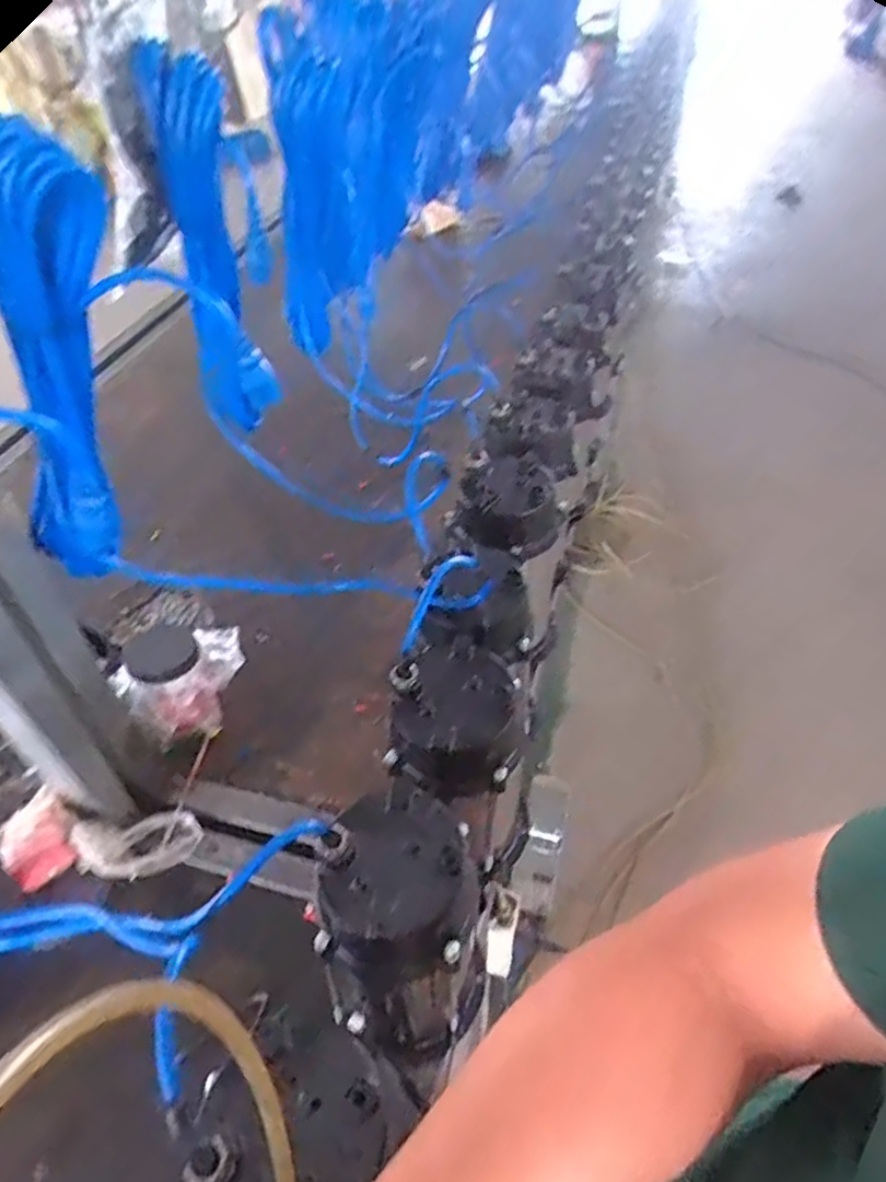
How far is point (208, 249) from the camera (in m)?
0.671
